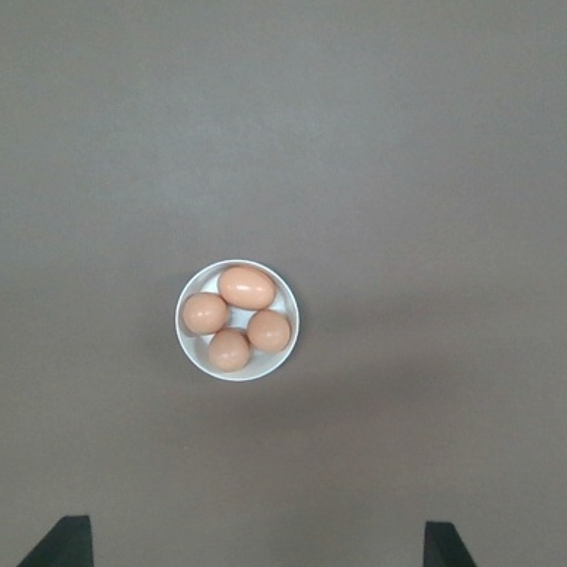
The width of the egg seen at (246,288) is 5 centimetres.
The egg seen at (246,288) and the bowl seen at (262,363) are 8 centimetres apart.
